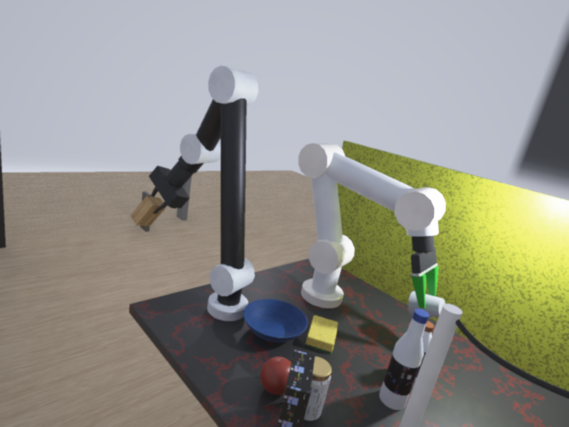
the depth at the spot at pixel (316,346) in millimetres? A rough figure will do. 961 millimetres
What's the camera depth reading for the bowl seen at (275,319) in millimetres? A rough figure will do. 1049 millimetres
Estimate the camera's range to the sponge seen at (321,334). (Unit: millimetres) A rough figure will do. 978 millimetres
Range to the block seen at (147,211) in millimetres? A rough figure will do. 1130 millimetres
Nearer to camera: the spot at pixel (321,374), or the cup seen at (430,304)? the spot at pixel (321,374)
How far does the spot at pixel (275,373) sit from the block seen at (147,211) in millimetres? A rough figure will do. 635 millimetres
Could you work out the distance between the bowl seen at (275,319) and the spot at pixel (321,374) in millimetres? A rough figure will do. 348 millimetres
